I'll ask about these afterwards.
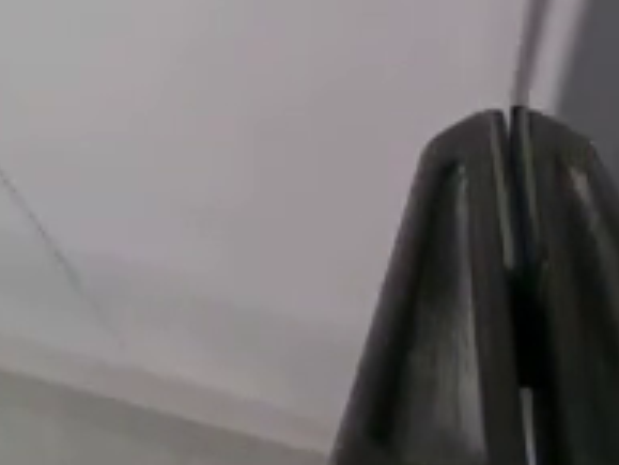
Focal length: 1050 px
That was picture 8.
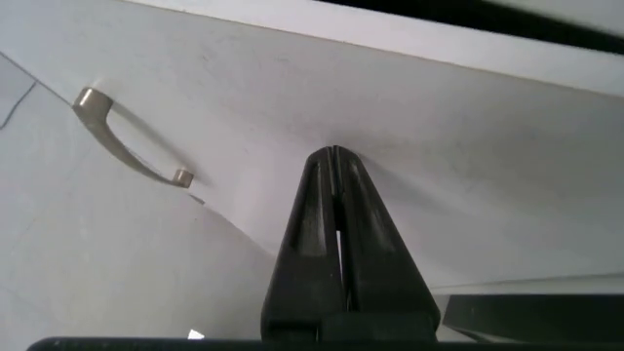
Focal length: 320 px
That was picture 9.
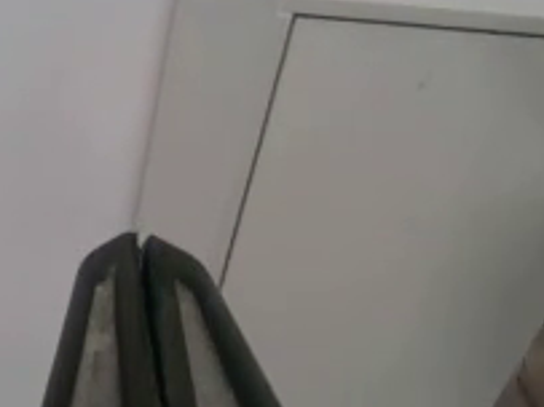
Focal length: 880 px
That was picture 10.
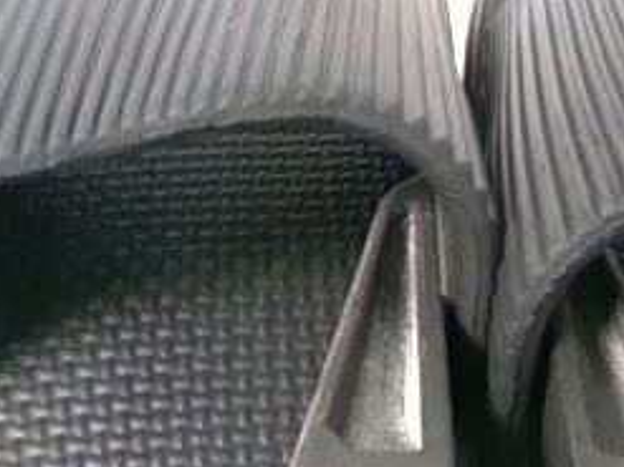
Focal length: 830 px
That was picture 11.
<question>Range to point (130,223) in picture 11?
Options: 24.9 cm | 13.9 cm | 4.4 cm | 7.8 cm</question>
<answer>13.9 cm</answer>
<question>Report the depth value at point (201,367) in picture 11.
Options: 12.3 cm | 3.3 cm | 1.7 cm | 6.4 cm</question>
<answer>12.3 cm</answer>
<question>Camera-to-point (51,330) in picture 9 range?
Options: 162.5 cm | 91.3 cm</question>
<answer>91.3 cm</answer>
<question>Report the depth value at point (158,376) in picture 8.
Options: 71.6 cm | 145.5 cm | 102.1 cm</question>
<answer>102.1 cm</answer>
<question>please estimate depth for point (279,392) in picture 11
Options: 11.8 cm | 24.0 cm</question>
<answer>11.8 cm</answer>
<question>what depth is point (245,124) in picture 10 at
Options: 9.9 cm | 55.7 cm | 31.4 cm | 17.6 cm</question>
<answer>55.7 cm</answer>
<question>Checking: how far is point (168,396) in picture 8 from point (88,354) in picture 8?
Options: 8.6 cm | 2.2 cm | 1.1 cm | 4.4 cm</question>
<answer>8.6 cm</answer>
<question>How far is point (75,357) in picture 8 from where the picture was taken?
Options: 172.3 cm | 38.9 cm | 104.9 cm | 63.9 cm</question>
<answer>104.9 cm</answer>
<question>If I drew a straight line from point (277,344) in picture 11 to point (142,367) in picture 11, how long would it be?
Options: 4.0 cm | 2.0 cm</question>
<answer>2.0 cm</answer>
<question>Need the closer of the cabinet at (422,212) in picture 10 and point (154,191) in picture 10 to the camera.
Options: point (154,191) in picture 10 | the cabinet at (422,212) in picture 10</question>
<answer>the cabinet at (422,212) in picture 10</answer>
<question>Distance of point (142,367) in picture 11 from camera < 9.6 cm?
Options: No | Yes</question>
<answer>No</answer>
